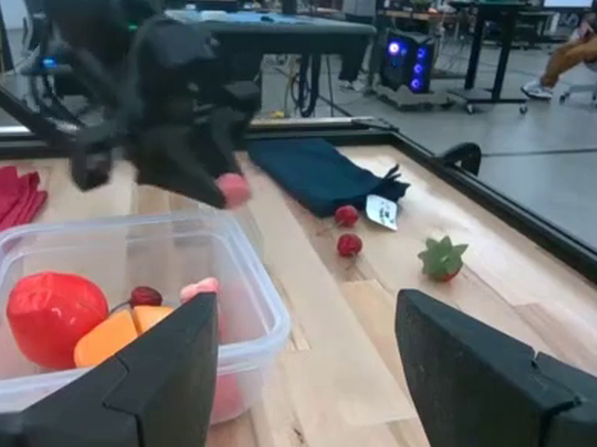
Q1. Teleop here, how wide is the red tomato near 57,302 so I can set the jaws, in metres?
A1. 0.051

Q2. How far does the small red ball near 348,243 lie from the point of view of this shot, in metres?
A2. 0.461

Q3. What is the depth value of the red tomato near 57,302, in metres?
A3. 0.296

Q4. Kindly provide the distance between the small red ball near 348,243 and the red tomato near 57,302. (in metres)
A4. 0.264

